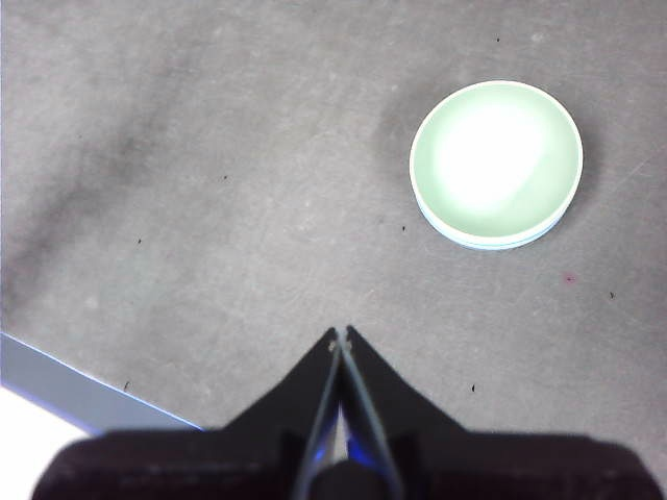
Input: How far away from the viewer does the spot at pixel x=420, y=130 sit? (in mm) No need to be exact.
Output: 403 mm.
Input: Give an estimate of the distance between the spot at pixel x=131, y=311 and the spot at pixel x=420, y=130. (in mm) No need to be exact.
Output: 357 mm.
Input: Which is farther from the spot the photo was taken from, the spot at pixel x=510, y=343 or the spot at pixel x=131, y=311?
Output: The spot at pixel x=131, y=311.
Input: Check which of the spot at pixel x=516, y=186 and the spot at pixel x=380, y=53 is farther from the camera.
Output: The spot at pixel x=380, y=53.
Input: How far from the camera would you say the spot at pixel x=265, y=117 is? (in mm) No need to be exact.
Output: 551 mm.
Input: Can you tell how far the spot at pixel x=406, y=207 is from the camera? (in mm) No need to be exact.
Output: 483 mm.
